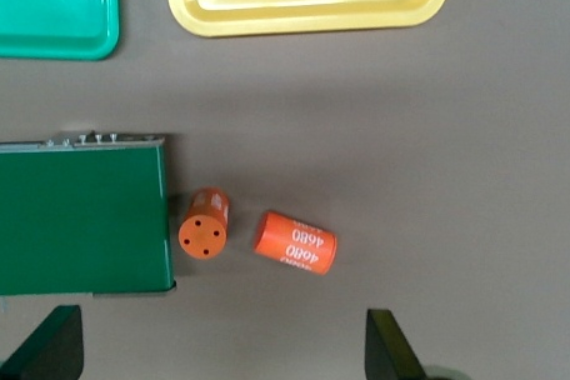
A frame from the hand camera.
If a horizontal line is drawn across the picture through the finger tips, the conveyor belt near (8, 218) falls above it.
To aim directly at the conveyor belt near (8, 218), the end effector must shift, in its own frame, down.
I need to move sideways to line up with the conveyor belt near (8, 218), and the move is 22.8 centimetres left.
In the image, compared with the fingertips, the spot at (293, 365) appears lower.
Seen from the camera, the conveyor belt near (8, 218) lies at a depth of 46.0 centimetres.
